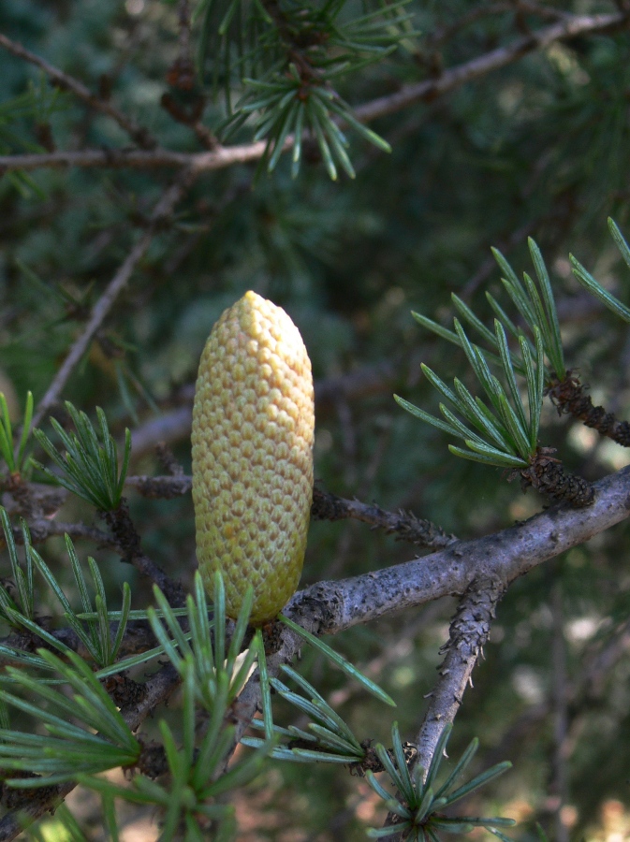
Which would the camera see as farther away: the male pollen cone at (x=254, y=457) or the twig at (x=488, y=63)?
the twig
how long is the thing, the male pollen cone at (x=254, y=457)
Report lengths in cm.
4cm
How much distance separates the camera from the conifer branch at (x=113, y=291)? Report lengths in cm.
18cm
